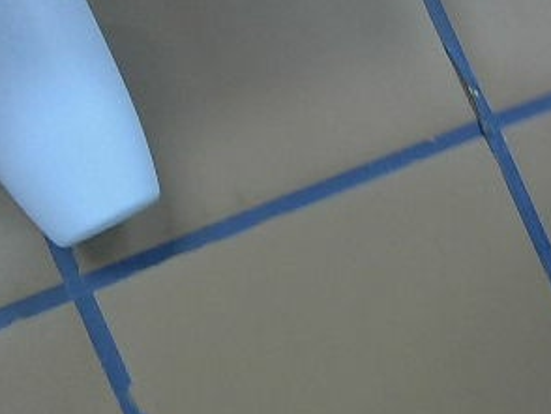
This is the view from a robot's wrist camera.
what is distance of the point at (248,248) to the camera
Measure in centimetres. Around 44.8 centimetres.
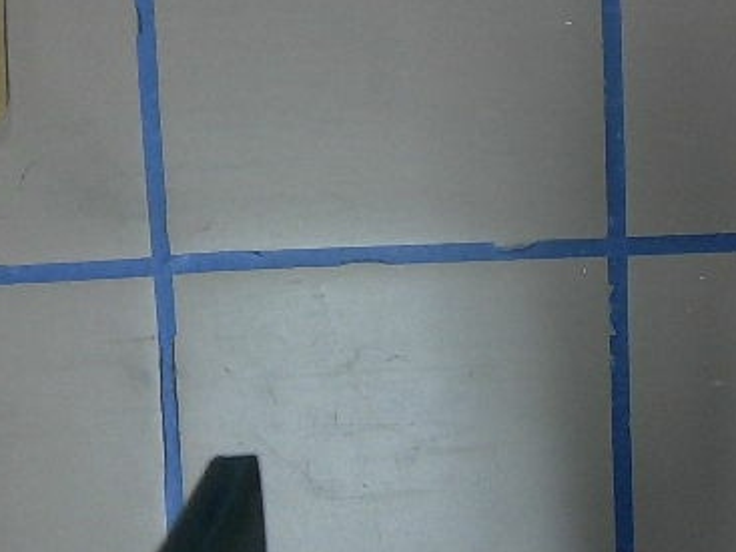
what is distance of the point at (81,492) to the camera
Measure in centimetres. Around 52.9 centimetres.
